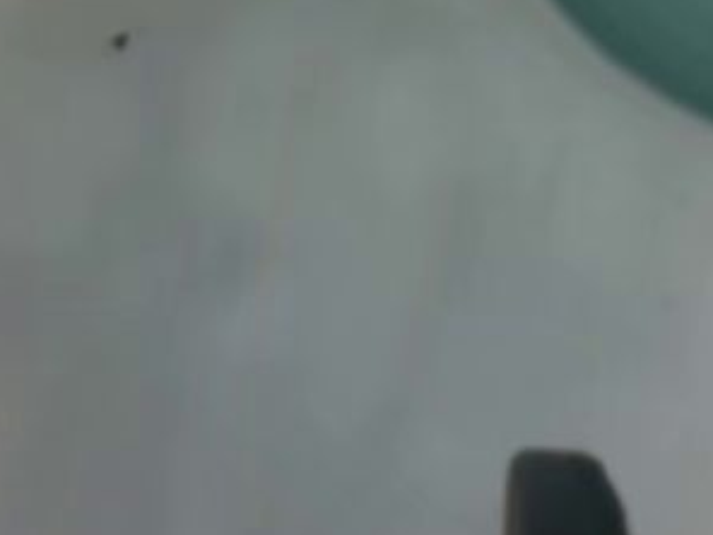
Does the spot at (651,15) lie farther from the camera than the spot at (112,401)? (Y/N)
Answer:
N
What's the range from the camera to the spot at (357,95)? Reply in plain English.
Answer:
Close to 36.5 cm.
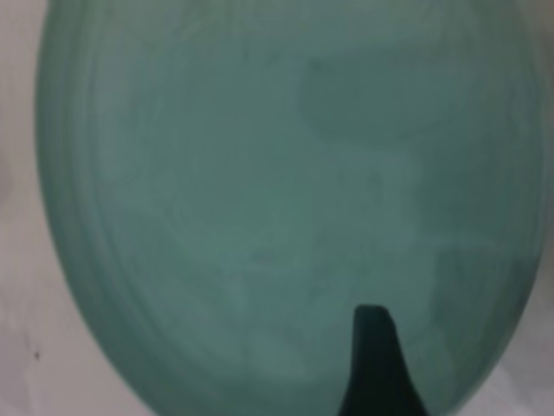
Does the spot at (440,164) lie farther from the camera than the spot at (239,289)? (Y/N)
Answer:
N
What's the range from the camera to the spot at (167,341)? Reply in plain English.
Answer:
Close to 23.2 cm.
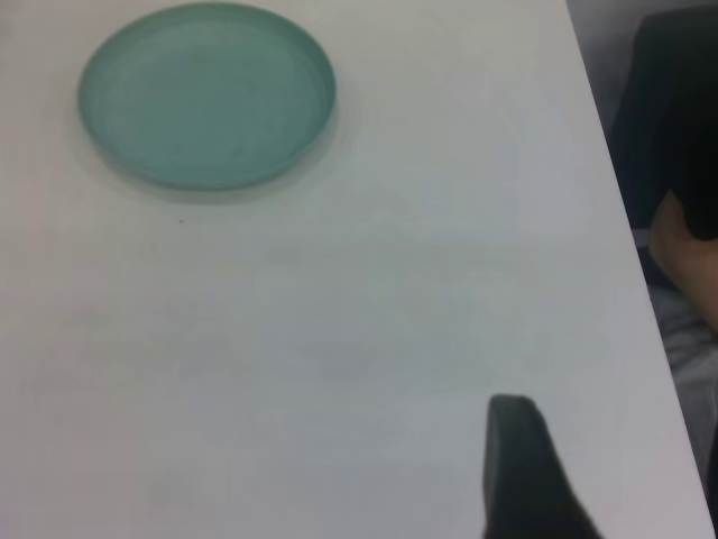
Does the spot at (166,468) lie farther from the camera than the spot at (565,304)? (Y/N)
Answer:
N
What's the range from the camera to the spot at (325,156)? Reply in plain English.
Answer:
Close to 55.3 cm.
